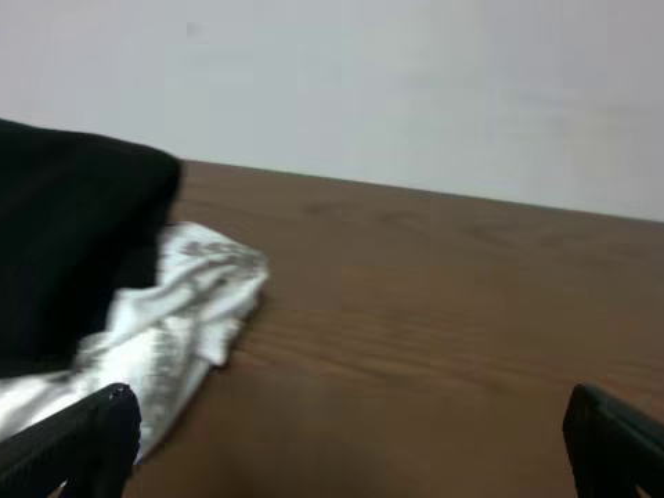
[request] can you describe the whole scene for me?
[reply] a brown wood-grain surface fills most of the view, with a plain pale area behind it. on the left there's something black lying over a crumpled white cloth with darker markings. the dark tips of a gripper poke in at the bottom left and bottom right corners.
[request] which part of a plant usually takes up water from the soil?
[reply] the roots
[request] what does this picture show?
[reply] a brown wood-grain surface with some black and white fabric-like material on its left side, seen between two dark gripper fingers.
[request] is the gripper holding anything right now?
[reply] no, it looks open and empty
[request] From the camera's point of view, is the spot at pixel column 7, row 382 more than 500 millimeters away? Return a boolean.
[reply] False
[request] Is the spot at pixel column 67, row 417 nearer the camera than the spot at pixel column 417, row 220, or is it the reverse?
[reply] The spot at pixel column 67, row 417
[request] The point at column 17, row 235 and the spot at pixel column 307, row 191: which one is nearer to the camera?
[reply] The point at column 17, row 235
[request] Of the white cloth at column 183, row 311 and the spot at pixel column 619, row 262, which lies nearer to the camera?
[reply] The white cloth at column 183, row 311
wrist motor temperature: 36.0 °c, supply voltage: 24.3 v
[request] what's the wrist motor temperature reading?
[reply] 36.0 °c
